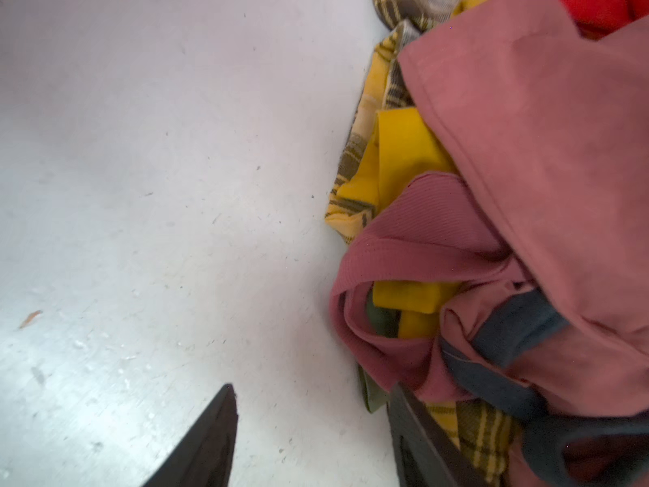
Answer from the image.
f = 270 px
From this vantage point, how far off is the spot at pixel x=176, y=454? Answer in metres. Answer in a sentence.
Answer:
The spot at pixel x=176, y=454 appears at a camera distance of 0.063 meters.
Kindly provide the distance between the spot at pixel x=185, y=95 and the spot at pixel x=616, y=390. Answer in metres. Answer in a sentence.
Answer:
From the spot at pixel x=185, y=95 to the spot at pixel x=616, y=390 it is 0.247 meters.
How far are the spot at pixel x=256, y=217 and the spot at pixel x=176, y=454 from each other? Answer in metres. Answer in a sentence.
Answer:
The 3D distance between the spot at pixel x=256, y=217 and the spot at pixel x=176, y=454 comes to 0.110 meters.
